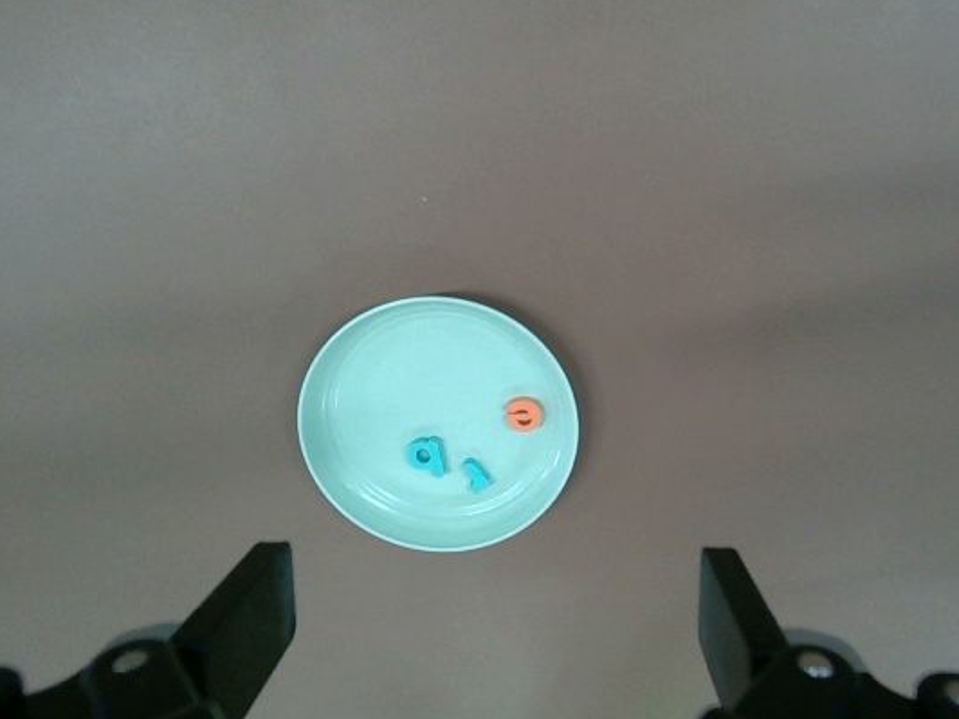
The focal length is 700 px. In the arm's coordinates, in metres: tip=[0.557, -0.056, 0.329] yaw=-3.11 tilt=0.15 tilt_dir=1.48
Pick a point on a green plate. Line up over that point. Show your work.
Green plate: pixel (356, 415)
Where the gripper would land: (536, 271)
Gap right in the image ≈ -0.133 m
Gap up in the image ≈ -0.106 m
Image right, in the arm's axes = (cos(yaw), sin(yaw)) = (cos(-3.11), sin(-3.11)) = (-1.000, -0.032)
Image up, in the arm's axes = (-sin(yaw), cos(yaw)) = (0.032, -1.000)
Move = gap right · image right + gap up · image up = -0.133 · (-1.000, -0.032) + (-0.106) · (0.032, -1.000) = (0.130, 0.110) m
New position = tip + move = (0.557, -0.056) + (0.130, 0.110) = (0.687, 0.054) m
Distance to move = √(0.130² + 0.110²) = 0.170 m
Lined up to begin with (within 0.02 m)? 0.170 ≥ 0.02, so no
